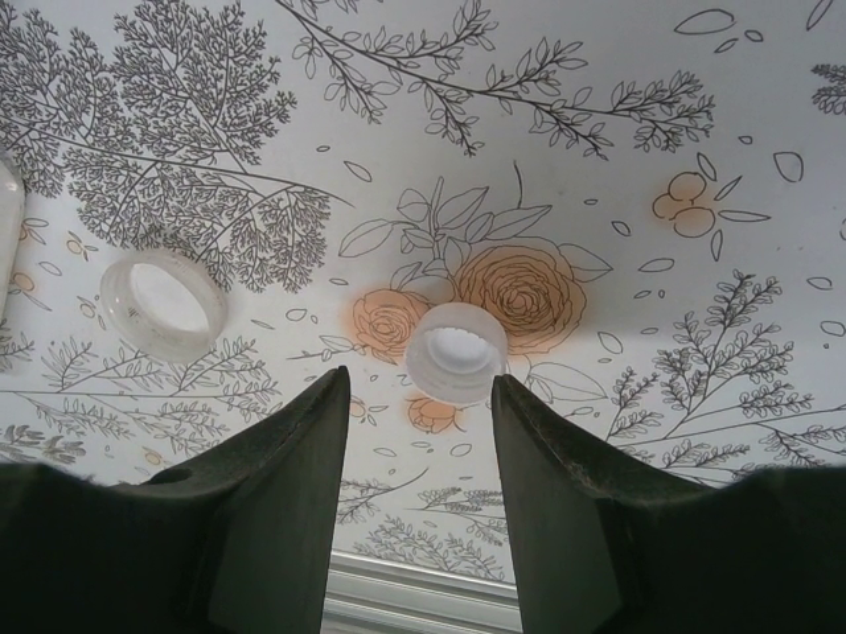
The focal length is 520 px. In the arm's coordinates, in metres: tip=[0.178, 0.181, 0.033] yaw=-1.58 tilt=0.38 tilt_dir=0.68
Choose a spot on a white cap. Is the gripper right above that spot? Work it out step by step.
White cap: at (456, 353)
Where the gripper would land: (428, 360)
Gap right in the image: about 0.008 m
Gap up in the image: about 0.001 m
Image right, in the arm's axes = (cos(yaw), sin(yaw)) = (cos(-1.58), sin(-1.58)) = (-0.009, -1.000)
Image up, in the arm's axes = (-sin(yaw), cos(yaw)) = (1.000, -0.009)
Move = gap right * image right + gap up * image up = 0.008 * (-0.009, -1.000) + 0.001 * (1.000, -0.009) = (0.001, -0.008) m
Goal = tip + move = (0.178, 0.181) + (0.001, -0.008) = (0.179, 0.173) m
Distance to move = sqrt(0.001^2 + (-0.008)^2) = 0.008 m
Lined up (within 0.02 m)? 0.008 < 0.02, so yes
